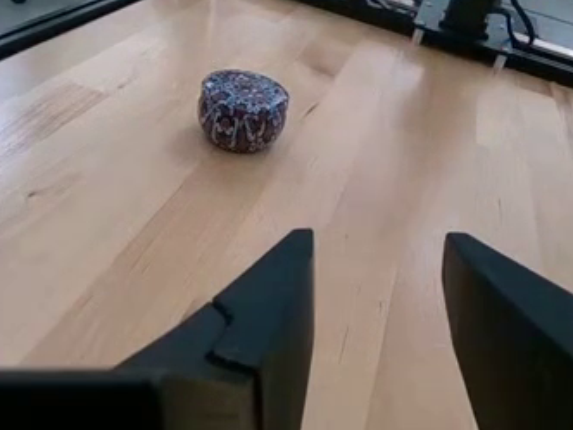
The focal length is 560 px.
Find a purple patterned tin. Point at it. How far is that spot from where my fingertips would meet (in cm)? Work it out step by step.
Where the fingertips would meet: pixel (386, 258), depth ≈ 10.9 cm
Purple patterned tin: pixel (244, 109), depth ≈ 37.0 cm
Forward = object depth - fingertip depth = 37.0 - 10.9 = 26.1 cm
Right of the fingertips ≈ -6.8 cm
Down from the fingertips ≈ -5.3 cm
Distance = √(forward² + right² + down²) = √(26.1² + (-6.8)² + (-5.3)²) = 27.5 cm
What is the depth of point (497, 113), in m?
0.566
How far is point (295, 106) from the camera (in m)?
0.475
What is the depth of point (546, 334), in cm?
6.7
